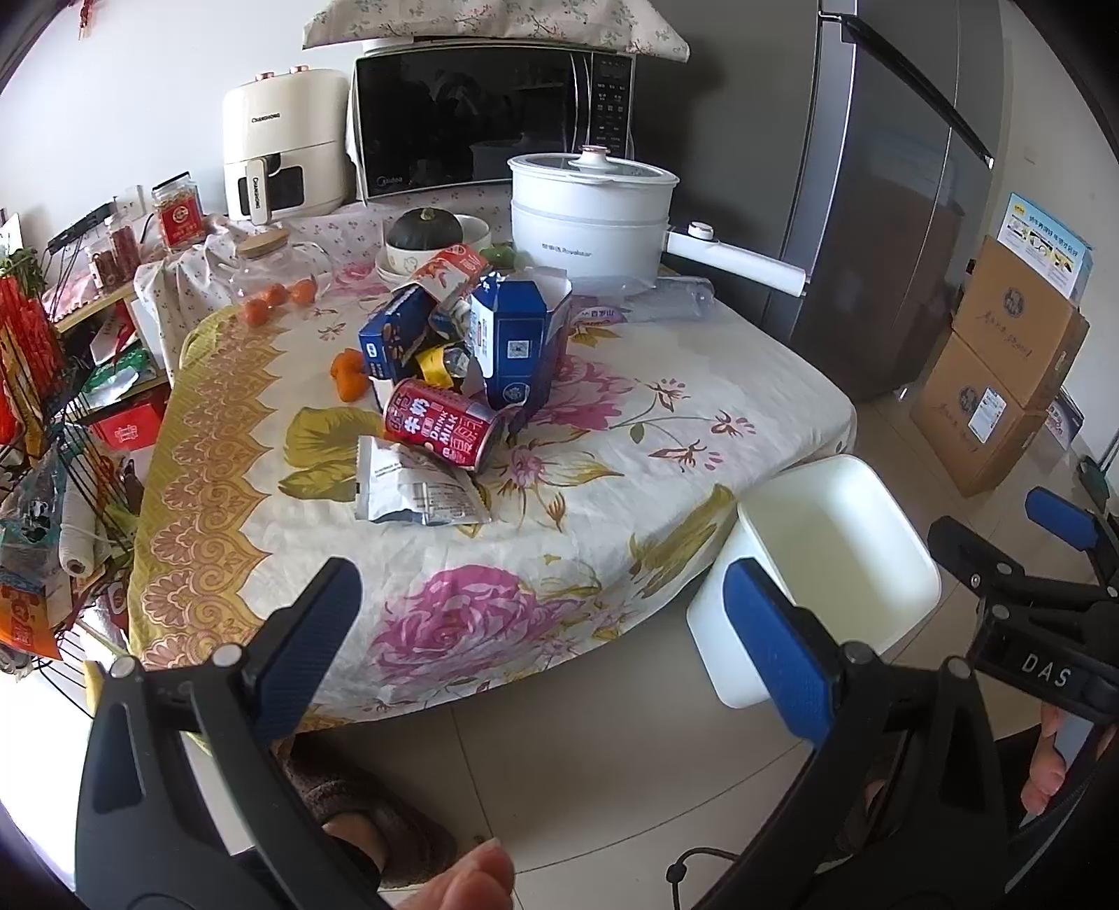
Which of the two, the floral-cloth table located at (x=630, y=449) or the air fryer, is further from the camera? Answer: air fryer
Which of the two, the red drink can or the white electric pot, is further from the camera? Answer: white electric pot
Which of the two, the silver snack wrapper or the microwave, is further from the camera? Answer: microwave
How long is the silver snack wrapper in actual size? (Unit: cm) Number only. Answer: 9.0
